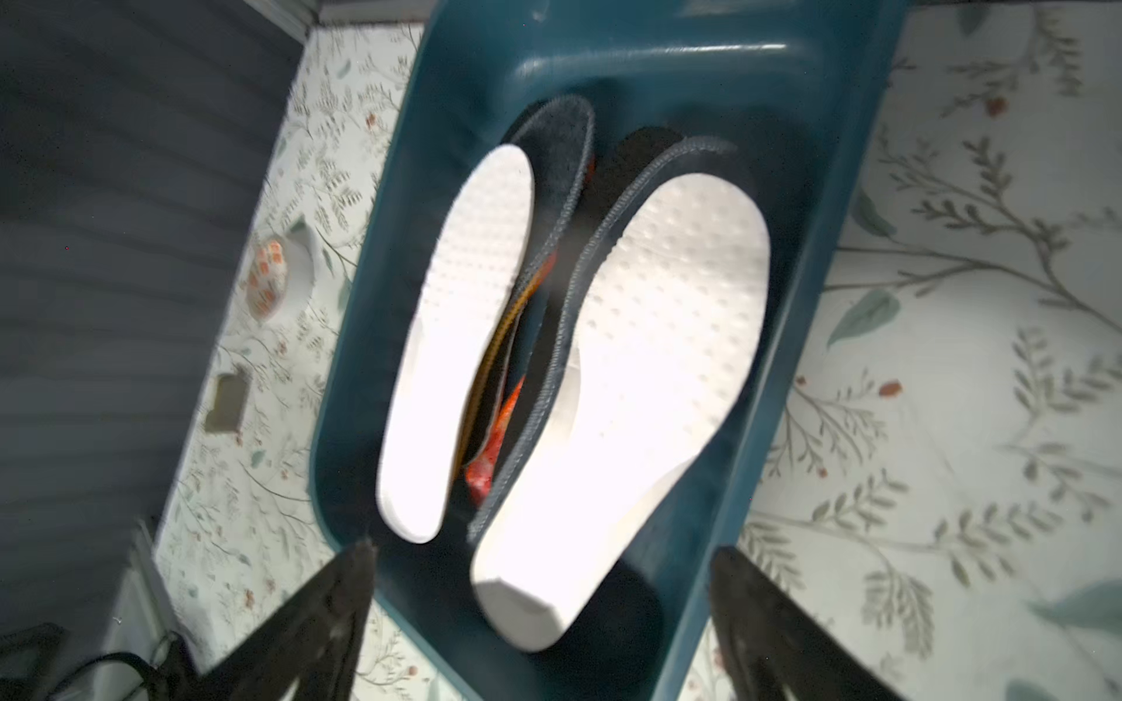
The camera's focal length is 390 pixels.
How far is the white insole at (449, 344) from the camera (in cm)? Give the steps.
True size: about 23.0 cm
Edge pixels: (393, 529), (511, 145)
Size in the image = sqrt((511 - 393)^2 + (529 - 145)^2) = 402 px
Distance = focal length * true size / size in the image = 390 * 23.0 / 402 = 22.3 cm
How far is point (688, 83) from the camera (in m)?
0.225
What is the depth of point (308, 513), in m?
0.379
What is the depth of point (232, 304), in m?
0.512
